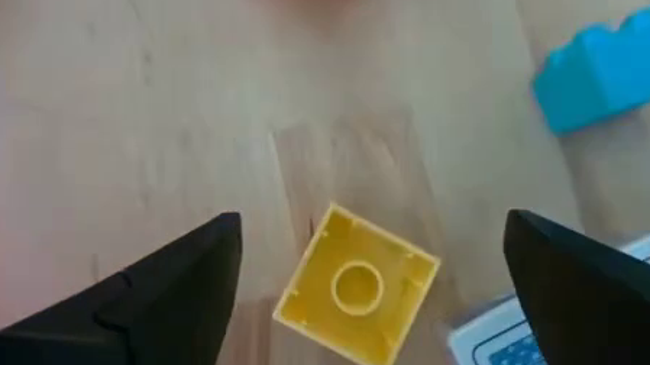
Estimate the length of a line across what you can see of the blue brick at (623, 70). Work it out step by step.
Physical size ≈ 2.2 cm
Opposite edges: (606, 26), (637, 106)
Size in pixels = √((637 - 606)² + (106 - 26)²) = 86 px
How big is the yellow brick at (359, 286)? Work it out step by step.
Physical size ≈ 3.2 cm
Opposite edges: (328, 347), (387, 232)
Size in pixels = √((387 - 328)² + (347 - 232)²) = 129 px
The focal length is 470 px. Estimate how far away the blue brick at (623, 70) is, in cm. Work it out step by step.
Depth = focal length · physical size / size in pixels = 470 · 2.2 / 86 = 12.0 cm
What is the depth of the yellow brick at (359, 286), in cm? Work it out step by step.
Depth = focal length · physical size / size in pixels = 470 · 3.2 / 129 = 11.7 cm
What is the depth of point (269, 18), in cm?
14.9
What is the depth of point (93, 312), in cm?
6.1
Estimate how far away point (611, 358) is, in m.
0.071
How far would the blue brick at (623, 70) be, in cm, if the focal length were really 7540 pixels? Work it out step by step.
Depth = focal length · physical size / size in pixels = 7540 · 2.2 / 86 = 192.9 cm
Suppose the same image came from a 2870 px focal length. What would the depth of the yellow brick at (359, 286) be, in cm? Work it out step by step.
Depth = focal length · physical size / size in pixels = 2870 · 3.2 / 129 = 71.2 cm
